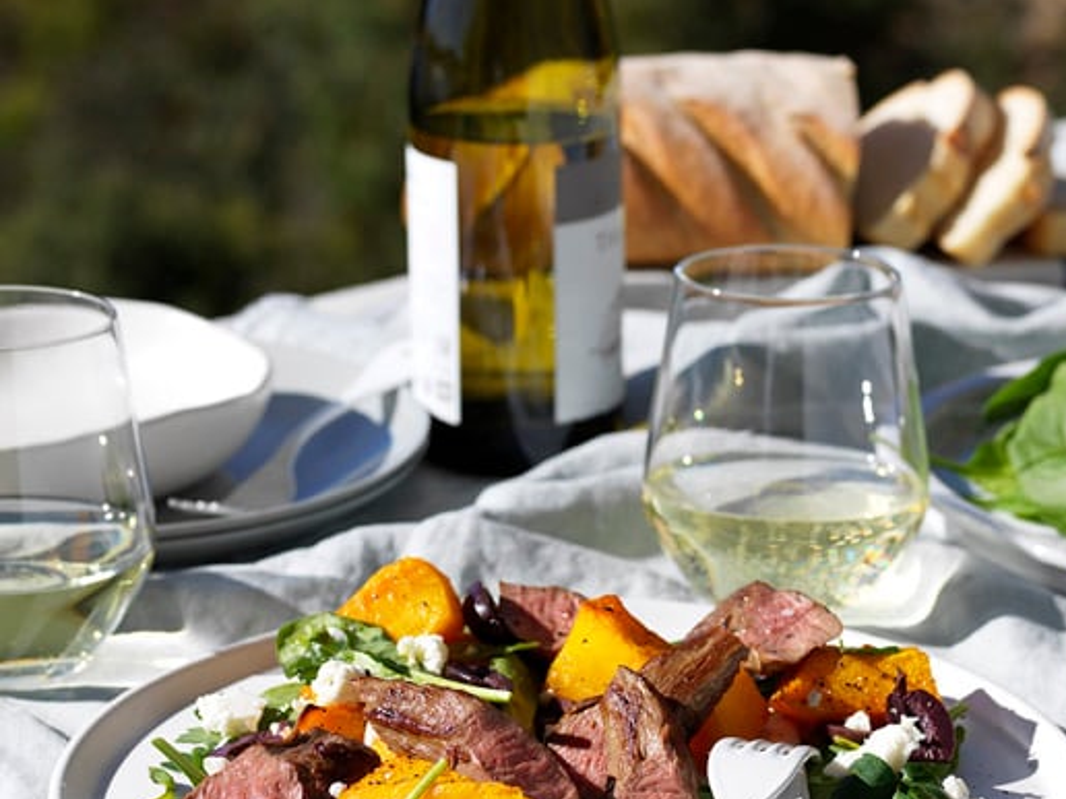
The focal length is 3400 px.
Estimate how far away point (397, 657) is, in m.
0.941
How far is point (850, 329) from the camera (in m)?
1.013
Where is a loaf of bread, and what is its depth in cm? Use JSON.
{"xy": [845, 164], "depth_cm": 146.6}
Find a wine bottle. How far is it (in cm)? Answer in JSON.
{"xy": [511, 116], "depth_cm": 129.2}
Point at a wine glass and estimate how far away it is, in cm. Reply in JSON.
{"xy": [788, 424], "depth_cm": 102.2}
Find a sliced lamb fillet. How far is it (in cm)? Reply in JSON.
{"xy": [465, 738], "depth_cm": 86.5}
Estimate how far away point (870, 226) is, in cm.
148.8
